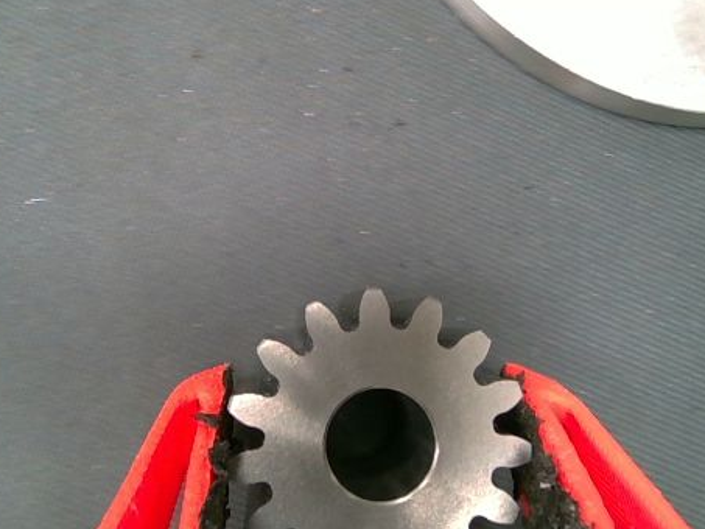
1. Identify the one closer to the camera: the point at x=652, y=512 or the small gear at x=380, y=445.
point at x=652, y=512
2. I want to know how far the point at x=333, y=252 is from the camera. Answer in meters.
0.111
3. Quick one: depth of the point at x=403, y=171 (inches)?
4.5
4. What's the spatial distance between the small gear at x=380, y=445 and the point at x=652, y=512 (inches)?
1.4
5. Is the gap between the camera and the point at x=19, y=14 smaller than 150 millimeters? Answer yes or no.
Yes
